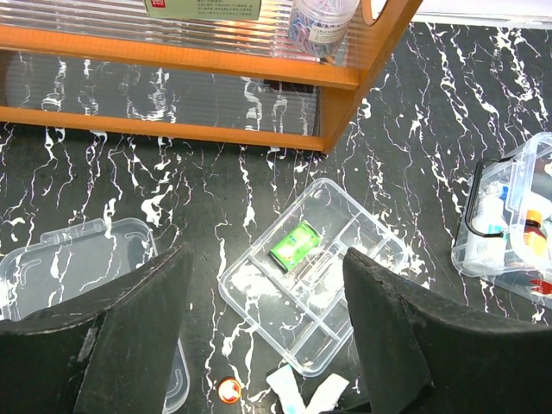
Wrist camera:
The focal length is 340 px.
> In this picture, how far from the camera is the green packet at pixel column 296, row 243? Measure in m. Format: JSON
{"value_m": 0.42}
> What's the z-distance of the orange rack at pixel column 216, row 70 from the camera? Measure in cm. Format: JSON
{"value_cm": 33}
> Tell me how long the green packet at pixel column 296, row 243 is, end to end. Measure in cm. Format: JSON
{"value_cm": 6}
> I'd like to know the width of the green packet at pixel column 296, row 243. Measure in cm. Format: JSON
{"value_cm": 3}
